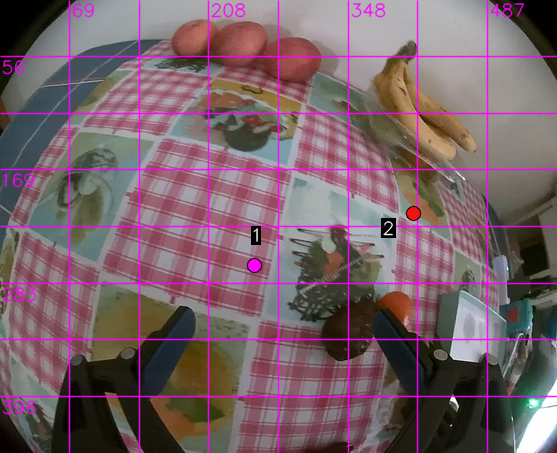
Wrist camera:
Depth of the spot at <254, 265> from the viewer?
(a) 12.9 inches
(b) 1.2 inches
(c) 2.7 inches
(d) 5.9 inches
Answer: d
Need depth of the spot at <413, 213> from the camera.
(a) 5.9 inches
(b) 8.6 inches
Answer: b
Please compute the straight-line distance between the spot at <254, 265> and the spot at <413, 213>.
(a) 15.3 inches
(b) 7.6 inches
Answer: b
